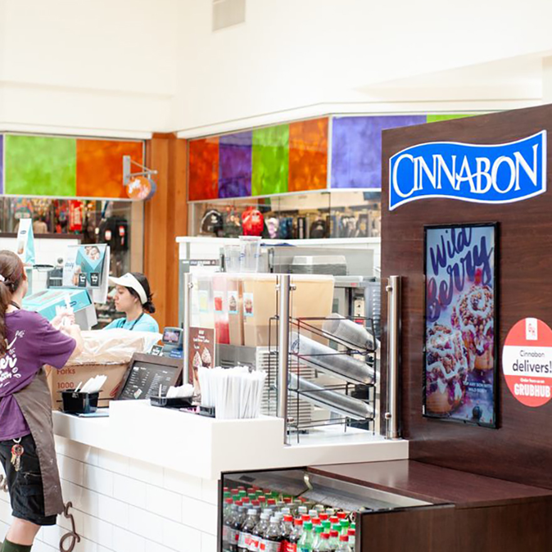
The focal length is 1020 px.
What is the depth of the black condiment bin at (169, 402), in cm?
405.5
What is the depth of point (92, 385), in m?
4.879
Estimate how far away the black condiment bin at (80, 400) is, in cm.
477.7
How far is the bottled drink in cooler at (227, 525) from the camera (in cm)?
370.3
